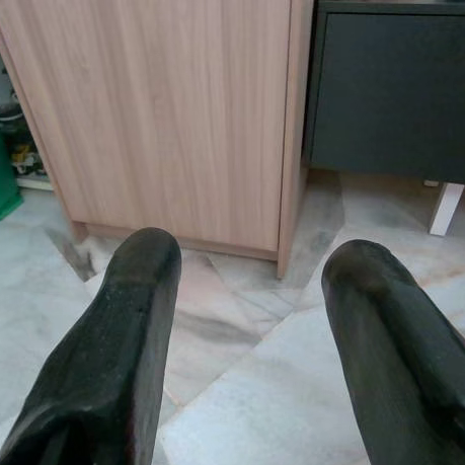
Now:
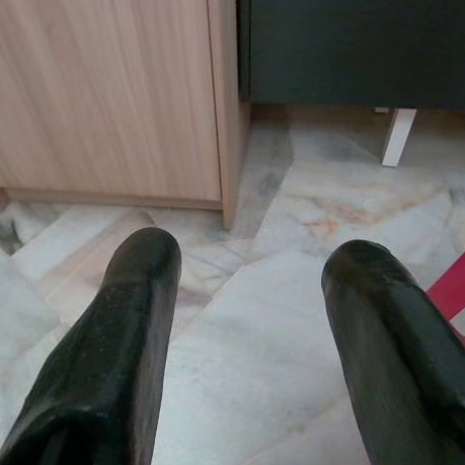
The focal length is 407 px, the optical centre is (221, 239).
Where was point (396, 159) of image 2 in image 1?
[444, 229]
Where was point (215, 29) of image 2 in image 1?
[291, 106]
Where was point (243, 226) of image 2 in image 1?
[294, 277]
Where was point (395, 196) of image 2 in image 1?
[442, 263]
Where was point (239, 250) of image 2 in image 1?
[290, 299]
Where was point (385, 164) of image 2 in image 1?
[433, 233]
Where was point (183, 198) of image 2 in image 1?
[244, 245]
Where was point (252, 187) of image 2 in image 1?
[305, 243]
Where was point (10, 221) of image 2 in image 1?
[87, 252]
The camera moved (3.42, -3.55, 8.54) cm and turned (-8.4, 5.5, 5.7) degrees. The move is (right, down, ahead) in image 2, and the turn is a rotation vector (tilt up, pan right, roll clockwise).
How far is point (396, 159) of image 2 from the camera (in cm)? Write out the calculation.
Same point in image 1: (444, 229)
Lens distortion: small
Corrected for the turn = (444, 229) rotated by (8.4, -5.5, -5.7) degrees = (394, 151)
Parallax in y = 151 - 159 = -8 px, too small to triangulate
Estimated depth ~ 95.8 cm
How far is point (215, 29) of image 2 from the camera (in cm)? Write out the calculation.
Same point in image 1: (291, 106)
Lens distortion: small
Corrected for the turn = (291, 106) rotated by (8.4, -5.5, -5.7) degrees = (237, 33)
Parallax in x = 237 - 215 = 22 px
Pixels from centre = 237 - 221 = 16 px
Depth = (focal length * move right - pixels from centre * move ahead) / parallax = (407 * 3.42 - 16 * 8.54) / 22 = (1391.94 - 136.64) / 22 = 1255.3 / 22 = 57.1 cm
